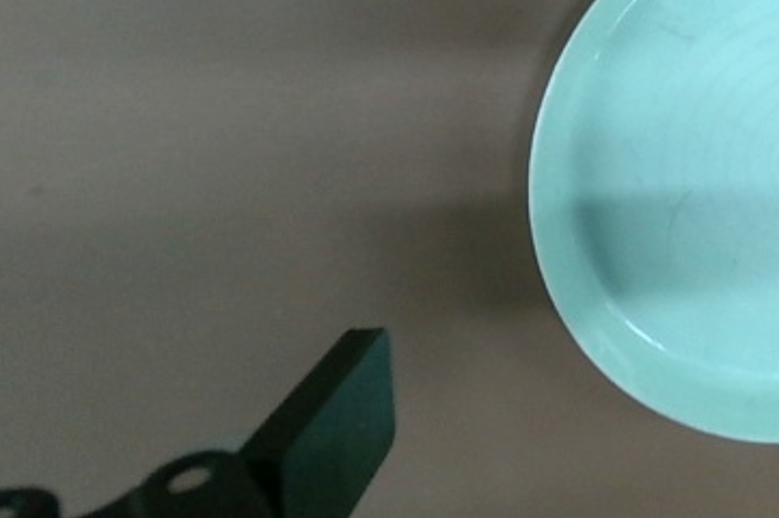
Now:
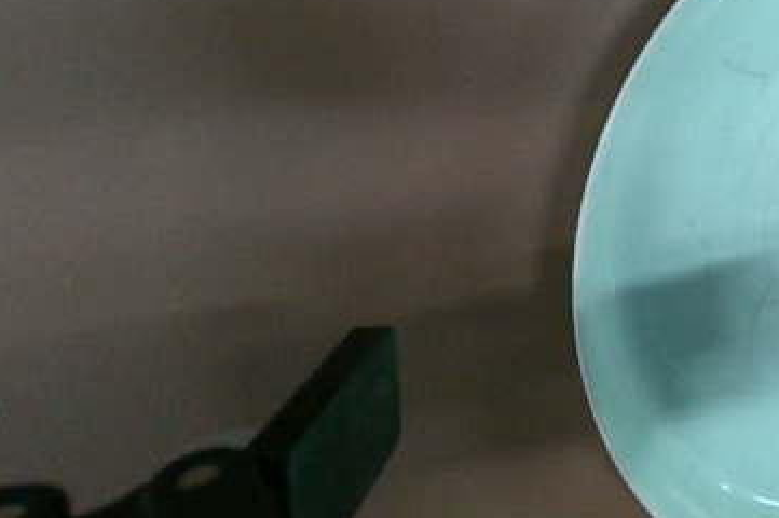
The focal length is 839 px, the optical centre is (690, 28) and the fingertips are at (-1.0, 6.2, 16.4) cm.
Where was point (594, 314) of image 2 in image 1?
[548, 208]
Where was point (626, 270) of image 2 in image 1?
[573, 179]
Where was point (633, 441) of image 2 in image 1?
[577, 305]
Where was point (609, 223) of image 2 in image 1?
[561, 141]
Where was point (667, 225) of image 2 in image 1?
[608, 145]
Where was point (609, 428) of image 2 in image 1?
[561, 301]
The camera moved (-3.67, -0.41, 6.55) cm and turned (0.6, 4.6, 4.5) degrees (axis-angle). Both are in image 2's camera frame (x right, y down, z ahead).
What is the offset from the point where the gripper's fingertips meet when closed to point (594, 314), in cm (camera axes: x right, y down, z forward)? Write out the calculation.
In image 1: (548, 208)
Lens distortion: small
With the camera's turn undone = (548, 208) rotated by (-0.6, -4.6, -4.5) degrees = (493, 234)
Parallax in x = 493 − 594 = -101 px
Pixels from centre = 493 − 690 = -197 px
Depth = (focal length × move right − pixels from centre × move ahead) / parallax = (839 × (-3.67) − (-197) × 6.55) / (-101) = (-3079.13 − (-1290.35)) / (-101) = -1788.78 / (-101) = 17.7 cm
Right of the camera = (x − centre x) × depth / focal length = (594 − 690) × 17.7 / 839 = -2.0 cm
Down from the camera = (y − centre y) × depth / focal length = (314 − 28) × 17.7 / 839 = 6.0 cm
Offset = (right, down, depth) − fingertips = (-2.0, 6.0, 17.7) − (-1.0, 6.2, 16.4) = (-1.0, -0.2, 1.3) cm
Between the fingers? maybe
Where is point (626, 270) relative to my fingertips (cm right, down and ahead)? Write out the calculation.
In image 1: (573, 179)
Lens distortion: small
With the camera's turn undone = (573, 179) rotated by (-0.6, -4.6, -4.5) degrees = (516, 202)
Parallax in x = 516 − 626 = -110 px
Pixels from centre = 516 − 690 = -174 px
Depth = (focal length × move right − pixels from centre × move ahead) / parallax = (839 × (-3.67) − (-174) × 6.55) / (-110) = (-3079.13 − (-1139.7)) / (-110) = -1939.43 / (-110) = 17.6 cm
Right of the camera = (x − centre x) × depth / focal length = (626 − 690) × 17.6 / 839 = -1.3 cm
Down from the camera = (y − centre y) × depth / focal length = (270 − 28) × 17.6 / 839 = 5.1 cm
Offset = (right, down, depth) − fingertips = (-1.3, 5.1, 17.6) − (-1.0, 6.2, 16.4) = (-0.3, -1.1, 1.2) cm
Between the fingers? maybe
